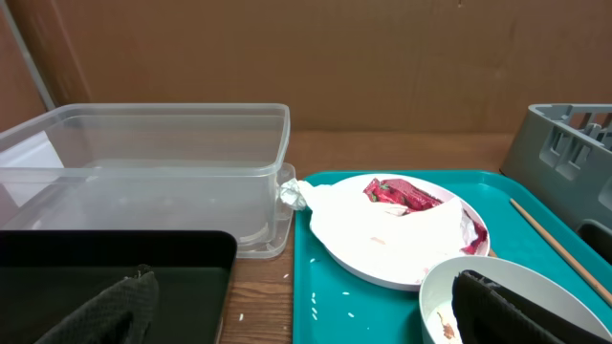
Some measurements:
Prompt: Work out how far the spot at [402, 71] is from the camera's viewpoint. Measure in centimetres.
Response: 56.0 cm

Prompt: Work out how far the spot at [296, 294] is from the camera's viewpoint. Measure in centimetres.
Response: 27.0 cm

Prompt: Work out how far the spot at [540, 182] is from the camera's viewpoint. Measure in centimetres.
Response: 40.2 cm

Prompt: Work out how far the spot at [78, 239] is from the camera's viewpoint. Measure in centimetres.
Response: 29.7 cm

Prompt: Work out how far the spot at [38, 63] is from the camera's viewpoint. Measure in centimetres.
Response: 59.2 cm

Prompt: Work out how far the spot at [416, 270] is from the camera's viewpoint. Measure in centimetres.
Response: 29.6 cm

